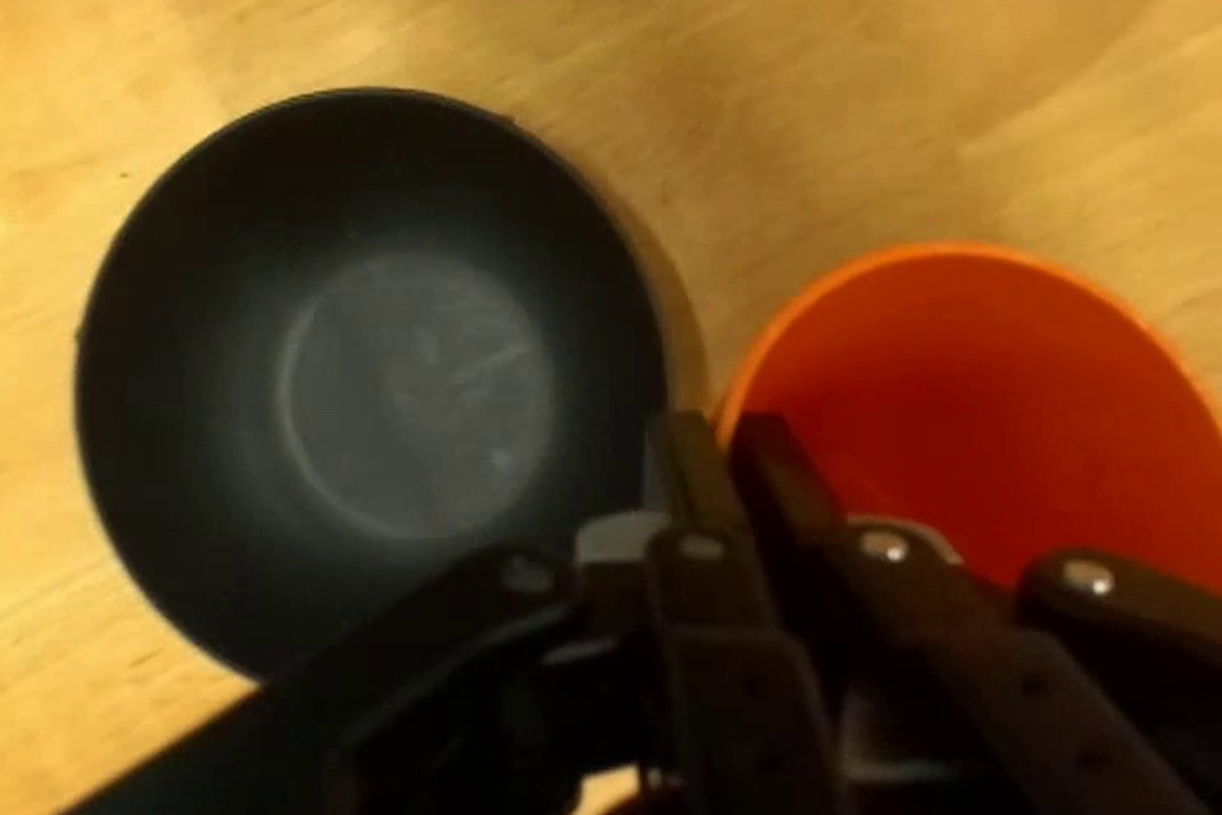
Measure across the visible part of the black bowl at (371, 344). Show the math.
Physical span ≈ 17.0 cm
Edge pixels: (85, 468), (626, 243)
Span in the image = √((626 - 85)² + (468 - 243)²) = 586 px
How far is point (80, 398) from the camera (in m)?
0.357
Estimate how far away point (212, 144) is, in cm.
34.9
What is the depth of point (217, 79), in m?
0.419
